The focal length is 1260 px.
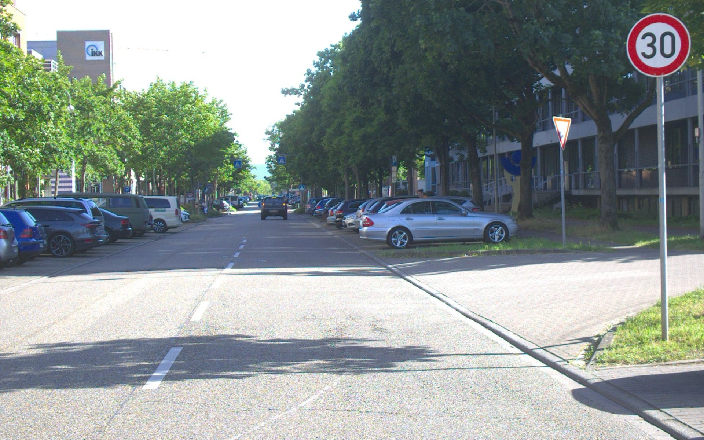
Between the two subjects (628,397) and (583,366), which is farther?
(583,366)

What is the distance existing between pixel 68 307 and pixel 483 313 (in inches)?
250

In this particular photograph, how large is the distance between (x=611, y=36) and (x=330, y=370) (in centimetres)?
2145

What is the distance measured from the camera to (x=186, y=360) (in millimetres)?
12301

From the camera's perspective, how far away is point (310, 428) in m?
8.60

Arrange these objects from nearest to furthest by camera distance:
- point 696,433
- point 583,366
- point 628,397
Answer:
point 696,433
point 628,397
point 583,366

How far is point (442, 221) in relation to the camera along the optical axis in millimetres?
36784

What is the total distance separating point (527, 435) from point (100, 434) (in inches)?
113

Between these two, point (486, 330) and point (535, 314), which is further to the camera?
point (535, 314)

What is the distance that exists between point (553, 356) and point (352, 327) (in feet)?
12.1

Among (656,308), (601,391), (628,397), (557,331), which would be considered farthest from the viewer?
(656,308)

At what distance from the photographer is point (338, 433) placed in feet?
27.6

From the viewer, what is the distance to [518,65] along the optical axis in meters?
41.8

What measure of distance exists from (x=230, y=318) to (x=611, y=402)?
7.68 m

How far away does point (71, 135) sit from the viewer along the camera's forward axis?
64409 millimetres

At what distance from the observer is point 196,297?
20.0 meters

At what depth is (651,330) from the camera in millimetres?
12787

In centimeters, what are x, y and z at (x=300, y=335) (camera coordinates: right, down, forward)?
(-57, 138, 1449)

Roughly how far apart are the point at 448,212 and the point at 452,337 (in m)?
22.7

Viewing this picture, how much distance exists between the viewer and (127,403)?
968 cm

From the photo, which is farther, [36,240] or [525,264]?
[36,240]

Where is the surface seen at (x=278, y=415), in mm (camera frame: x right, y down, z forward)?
(-515, 1439, 9089)

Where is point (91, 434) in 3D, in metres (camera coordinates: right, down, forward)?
(-1.75, 1.47, 8.50)
